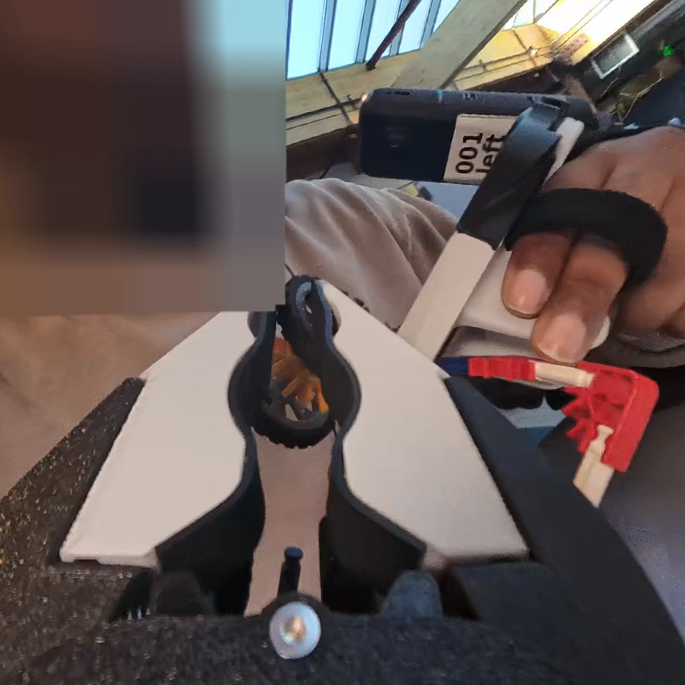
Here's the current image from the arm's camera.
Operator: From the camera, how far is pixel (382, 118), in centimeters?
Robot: about 24 centimeters
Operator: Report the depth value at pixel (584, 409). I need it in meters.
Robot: about 0.13 meters
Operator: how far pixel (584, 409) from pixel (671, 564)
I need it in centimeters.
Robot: about 15 centimeters
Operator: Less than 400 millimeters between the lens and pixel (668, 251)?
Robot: yep
